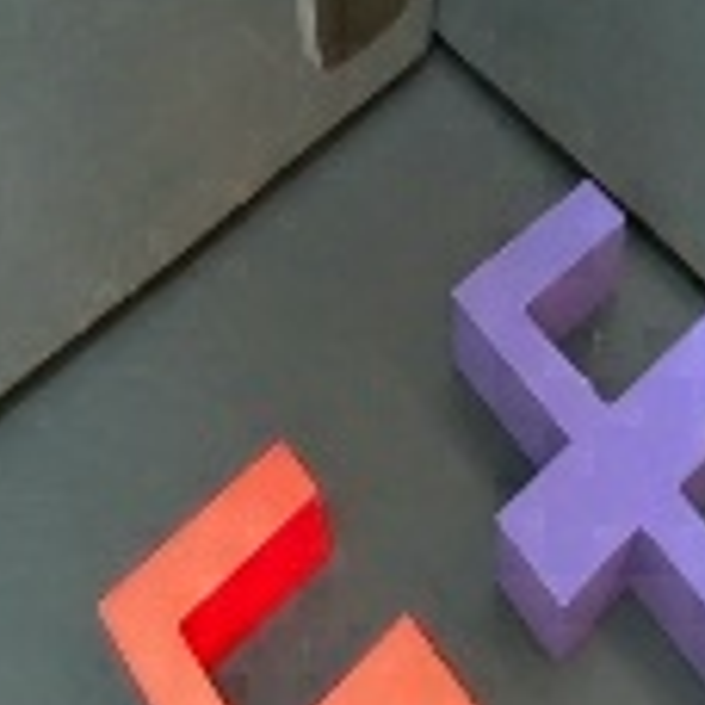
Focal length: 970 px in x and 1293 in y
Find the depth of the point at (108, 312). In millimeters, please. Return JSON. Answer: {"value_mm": 390}
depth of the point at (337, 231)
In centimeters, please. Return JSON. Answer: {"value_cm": 40.0}
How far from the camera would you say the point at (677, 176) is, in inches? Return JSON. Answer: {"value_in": 14.5}
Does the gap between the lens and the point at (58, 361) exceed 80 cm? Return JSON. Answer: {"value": false}
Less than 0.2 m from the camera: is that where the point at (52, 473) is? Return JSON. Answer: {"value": false}
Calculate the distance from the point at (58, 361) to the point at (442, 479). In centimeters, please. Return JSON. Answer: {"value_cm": 15.0}
